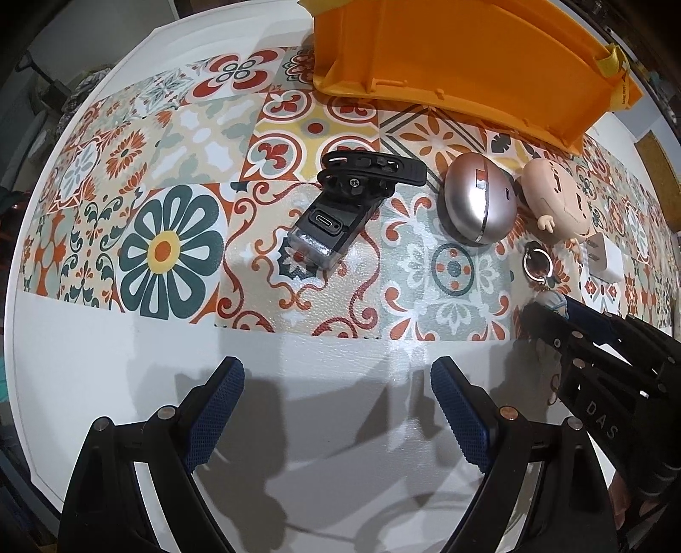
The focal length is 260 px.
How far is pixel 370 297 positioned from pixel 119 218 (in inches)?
7.77

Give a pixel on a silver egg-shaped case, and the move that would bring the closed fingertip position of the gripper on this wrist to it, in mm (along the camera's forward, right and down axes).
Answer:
(479, 198), offset (-5, 80, -86)

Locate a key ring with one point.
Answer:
[537,262]

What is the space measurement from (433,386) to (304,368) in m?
0.067

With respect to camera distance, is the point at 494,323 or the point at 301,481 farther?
the point at 494,323

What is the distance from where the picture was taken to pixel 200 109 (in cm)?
16.7

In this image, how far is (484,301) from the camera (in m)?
0.144

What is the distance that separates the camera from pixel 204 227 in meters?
0.146

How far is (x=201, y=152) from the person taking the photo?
157mm

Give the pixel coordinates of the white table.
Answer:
(107, 366)

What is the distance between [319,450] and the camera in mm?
126

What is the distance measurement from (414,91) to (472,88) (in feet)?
0.171

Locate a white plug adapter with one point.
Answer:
[607,260]

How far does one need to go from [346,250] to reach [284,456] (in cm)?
12.2

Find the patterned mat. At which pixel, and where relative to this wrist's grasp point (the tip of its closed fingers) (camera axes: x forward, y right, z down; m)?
[170,179], offset (0.022, -0.123, -0.116)

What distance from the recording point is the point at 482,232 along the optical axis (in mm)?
129

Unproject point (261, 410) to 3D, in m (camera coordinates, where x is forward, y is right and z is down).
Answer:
(0.129, -0.042, 0.066)

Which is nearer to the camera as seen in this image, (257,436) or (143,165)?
(257,436)

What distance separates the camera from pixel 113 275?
13.8 cm

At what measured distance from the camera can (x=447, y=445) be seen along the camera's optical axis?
0.419 feet

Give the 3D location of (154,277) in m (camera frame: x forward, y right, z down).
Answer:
(0.139, -0.118, -0.007)

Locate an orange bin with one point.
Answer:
[468, 60]
